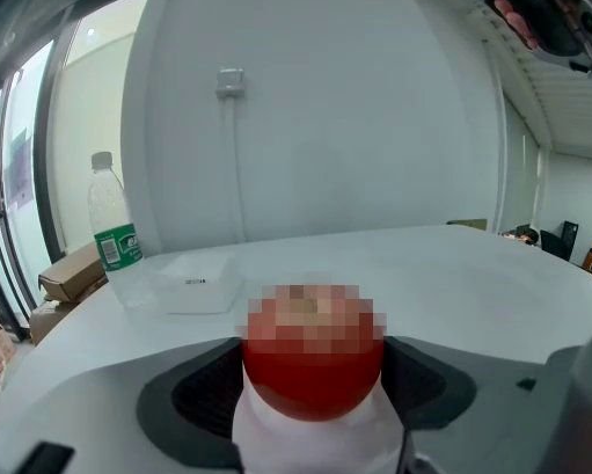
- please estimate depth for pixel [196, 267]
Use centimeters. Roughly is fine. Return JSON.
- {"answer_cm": 21}
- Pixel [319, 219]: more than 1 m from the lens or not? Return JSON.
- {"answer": false}
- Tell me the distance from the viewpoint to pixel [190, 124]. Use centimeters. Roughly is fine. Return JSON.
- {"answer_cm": 46}
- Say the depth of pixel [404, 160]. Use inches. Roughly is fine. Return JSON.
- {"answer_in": 25}
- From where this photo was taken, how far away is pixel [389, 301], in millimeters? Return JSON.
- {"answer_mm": 196}
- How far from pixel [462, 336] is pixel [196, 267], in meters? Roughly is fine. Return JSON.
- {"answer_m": 0.33}
